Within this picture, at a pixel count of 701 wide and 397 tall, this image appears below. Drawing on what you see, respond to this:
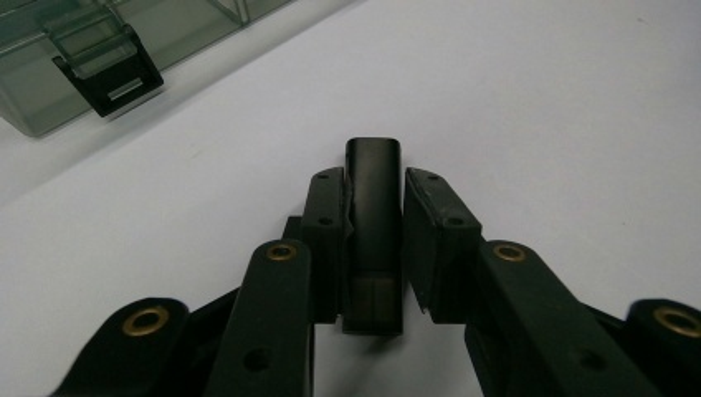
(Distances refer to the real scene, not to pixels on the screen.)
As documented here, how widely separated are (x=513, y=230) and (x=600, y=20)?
0.125 m

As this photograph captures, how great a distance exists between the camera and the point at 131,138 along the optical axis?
0.131 meters

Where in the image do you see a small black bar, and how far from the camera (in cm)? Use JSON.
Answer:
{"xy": [374, 215], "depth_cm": 9.4}

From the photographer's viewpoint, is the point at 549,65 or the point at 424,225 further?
the point at 549,65

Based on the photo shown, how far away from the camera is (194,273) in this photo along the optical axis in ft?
0.344

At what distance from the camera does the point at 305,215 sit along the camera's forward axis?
7.9 centimetres

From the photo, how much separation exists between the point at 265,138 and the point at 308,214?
60mm

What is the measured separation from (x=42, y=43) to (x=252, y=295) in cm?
11.3

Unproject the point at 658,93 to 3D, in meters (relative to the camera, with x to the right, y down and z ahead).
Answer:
(0.124, -0.042, 0.141)

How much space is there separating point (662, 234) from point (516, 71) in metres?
0.079

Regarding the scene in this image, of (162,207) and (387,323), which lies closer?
(387,323)

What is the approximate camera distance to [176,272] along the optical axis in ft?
0.345

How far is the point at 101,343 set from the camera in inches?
2.14

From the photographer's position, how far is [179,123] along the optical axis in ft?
0.441

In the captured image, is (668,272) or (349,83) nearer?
(668,272)

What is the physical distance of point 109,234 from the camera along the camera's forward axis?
111mm

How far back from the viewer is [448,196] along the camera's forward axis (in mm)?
85

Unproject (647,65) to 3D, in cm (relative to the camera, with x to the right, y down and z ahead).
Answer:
(12.6, -5.6, 14.9)
